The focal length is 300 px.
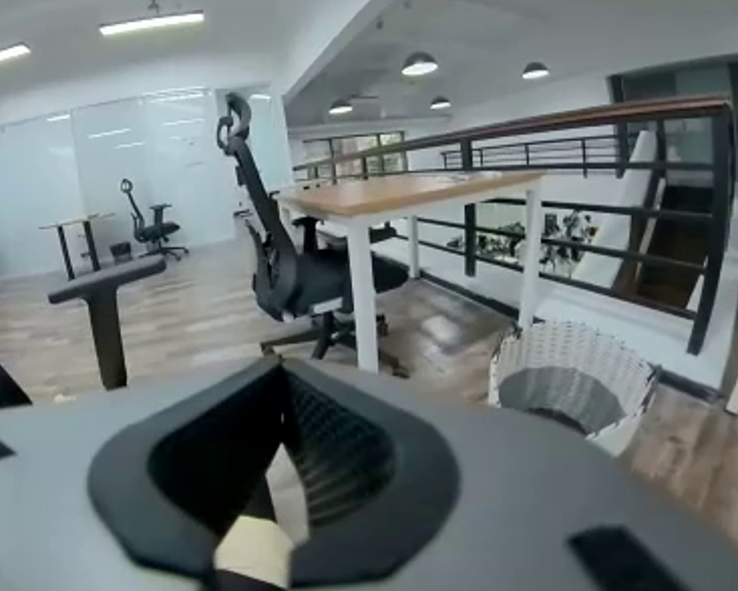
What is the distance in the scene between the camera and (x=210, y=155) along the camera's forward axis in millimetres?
3476

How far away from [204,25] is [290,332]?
430.9 centimetres

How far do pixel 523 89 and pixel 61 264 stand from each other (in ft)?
29.62

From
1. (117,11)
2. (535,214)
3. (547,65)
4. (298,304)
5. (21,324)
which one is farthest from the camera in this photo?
(547,65)

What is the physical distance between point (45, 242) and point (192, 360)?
3702 millimetres

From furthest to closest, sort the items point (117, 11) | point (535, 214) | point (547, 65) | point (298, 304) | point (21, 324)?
point (547, 65) → point (117, 11) → point (21, 324) → point (535, 214) → point (298, 304)

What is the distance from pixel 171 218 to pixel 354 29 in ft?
10.86

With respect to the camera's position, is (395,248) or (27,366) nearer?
(27,366)

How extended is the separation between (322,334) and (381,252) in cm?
142.9

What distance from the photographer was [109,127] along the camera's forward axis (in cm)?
262.3

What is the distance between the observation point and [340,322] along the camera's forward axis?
1.43 metres

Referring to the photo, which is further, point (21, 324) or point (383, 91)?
point (383, 91)

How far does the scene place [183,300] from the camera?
2.07 m

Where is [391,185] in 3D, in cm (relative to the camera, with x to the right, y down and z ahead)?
(10.6, -45.3, 124.3)

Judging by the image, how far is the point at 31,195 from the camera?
7.572ft

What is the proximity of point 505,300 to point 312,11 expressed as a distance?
129.59 inches

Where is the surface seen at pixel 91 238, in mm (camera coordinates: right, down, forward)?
(-3220, -505, 2600)

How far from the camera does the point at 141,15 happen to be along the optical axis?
6.905ft

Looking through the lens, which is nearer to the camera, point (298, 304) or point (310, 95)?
point (298, 304)

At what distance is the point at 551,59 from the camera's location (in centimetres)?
475.5

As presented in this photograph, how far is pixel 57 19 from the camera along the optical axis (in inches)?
54.93

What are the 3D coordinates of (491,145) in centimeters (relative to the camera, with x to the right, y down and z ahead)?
(306.1, -334.0, 665.4)

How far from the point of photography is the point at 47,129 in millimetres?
2139
